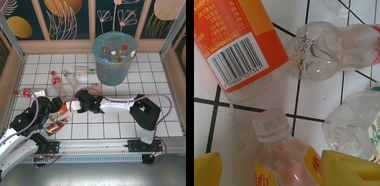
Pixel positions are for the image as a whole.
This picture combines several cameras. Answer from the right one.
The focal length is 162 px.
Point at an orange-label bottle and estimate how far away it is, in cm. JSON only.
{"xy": [234, 41], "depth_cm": 9.7}
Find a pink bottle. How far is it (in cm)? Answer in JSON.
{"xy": [287, 172], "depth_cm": 12.3}
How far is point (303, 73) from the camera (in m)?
0.177
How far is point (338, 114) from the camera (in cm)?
23.0
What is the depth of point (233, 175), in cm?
15.5
